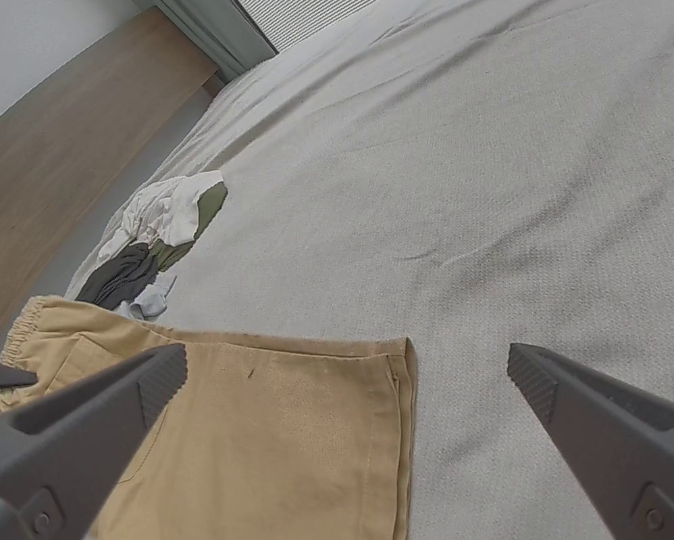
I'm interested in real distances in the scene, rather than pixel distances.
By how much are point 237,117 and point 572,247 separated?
2.809ft

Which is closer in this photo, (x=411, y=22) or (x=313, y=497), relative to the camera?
(x=313, y=497)

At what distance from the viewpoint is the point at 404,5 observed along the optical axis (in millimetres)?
633

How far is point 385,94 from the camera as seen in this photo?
0.421 meters

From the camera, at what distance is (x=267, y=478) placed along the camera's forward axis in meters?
0.229

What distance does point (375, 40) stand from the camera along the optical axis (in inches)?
23.27

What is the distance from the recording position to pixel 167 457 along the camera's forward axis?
0.960 ft

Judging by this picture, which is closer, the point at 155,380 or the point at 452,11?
the point at 155,380

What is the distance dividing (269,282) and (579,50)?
384mm

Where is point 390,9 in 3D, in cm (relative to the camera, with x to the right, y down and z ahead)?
(13.1, -62.2, 68.8)

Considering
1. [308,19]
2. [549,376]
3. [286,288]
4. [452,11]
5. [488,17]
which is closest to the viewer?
[549,376]

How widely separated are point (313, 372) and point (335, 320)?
4.2 centimetres

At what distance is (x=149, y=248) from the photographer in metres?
0.587

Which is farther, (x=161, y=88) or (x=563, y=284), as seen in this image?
(x=161, y=88)

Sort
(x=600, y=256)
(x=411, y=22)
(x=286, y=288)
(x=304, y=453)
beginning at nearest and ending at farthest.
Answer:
(x=600, y=256), (x=304, y=453), (x=286, y=288), (x=411, y=22)

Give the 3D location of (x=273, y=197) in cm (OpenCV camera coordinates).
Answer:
(-8.5, -9.4, 45.3)

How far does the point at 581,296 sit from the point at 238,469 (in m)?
0.250

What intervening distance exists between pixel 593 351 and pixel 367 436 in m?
0.132

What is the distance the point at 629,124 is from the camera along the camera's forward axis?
187mm

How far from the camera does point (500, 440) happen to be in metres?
0.162

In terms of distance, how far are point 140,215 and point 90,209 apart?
46.3cm

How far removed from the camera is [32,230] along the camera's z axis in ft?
2.615

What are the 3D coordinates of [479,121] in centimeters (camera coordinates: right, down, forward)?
(13.4, -13.2, 28.8)
